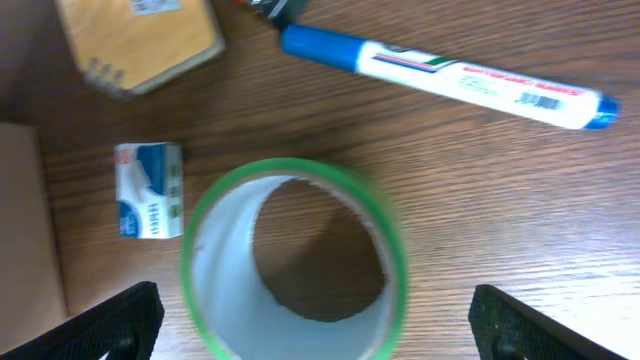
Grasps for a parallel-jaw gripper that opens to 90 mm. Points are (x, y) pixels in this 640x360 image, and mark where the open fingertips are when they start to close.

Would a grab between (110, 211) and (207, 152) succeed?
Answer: Yes

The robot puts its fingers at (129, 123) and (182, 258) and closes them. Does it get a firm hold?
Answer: Yes

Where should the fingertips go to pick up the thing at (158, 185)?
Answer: [[153, 251], [157, 124]]

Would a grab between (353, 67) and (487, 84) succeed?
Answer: No

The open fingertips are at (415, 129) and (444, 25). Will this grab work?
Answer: Yes

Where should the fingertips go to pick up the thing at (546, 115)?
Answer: [[413, 118], [441, 35]]

